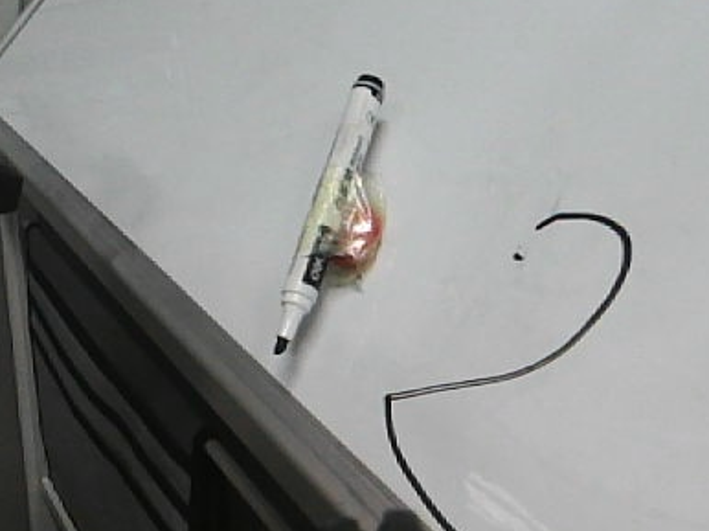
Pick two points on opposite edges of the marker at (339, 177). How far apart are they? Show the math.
Real size: about 13.2 cm
Edge pixels: (282, 352), (373, 76)
Apparent size = sqrt((373 - 282)^2 + (352 - 76)^2) = 291 px
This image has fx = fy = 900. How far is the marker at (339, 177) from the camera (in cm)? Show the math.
Depth = focal length * real size / apparent size = 900 * 13.2 / 291 = 40.8 cm
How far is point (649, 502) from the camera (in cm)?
26.6
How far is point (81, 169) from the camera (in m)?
0.60
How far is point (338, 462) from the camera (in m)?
0.34
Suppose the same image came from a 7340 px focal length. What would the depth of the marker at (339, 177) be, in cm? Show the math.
Depth = focal length * real size / apparent size = 7340 * 13.2 / 291 = 332.9 cm
